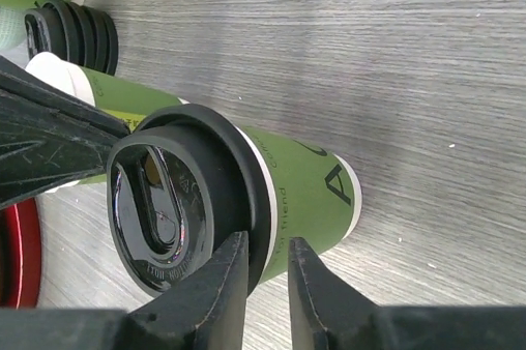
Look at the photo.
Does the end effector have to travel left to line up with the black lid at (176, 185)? yes
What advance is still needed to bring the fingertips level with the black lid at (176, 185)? In the pointing direction, the distance still to close between the jaws and the black lid at (176, 185) is 2.2 cm.
